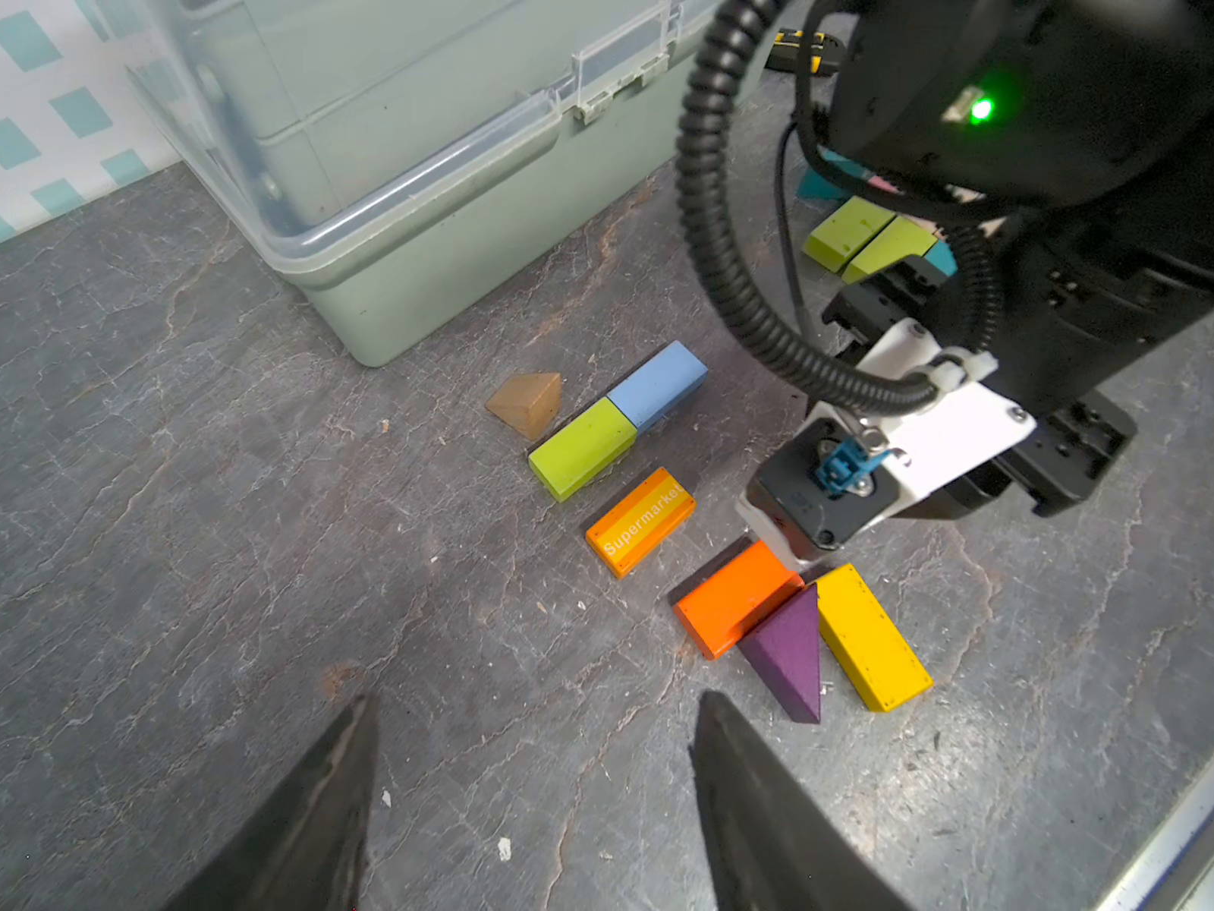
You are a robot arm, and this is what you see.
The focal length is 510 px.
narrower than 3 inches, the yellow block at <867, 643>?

yep

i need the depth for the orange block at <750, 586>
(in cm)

about 26 centimeters

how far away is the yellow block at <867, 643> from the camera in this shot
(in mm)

about 245 millimeters

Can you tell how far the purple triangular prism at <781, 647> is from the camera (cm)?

about 23 centimeters

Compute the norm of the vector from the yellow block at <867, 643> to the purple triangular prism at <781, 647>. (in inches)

about 2 inches

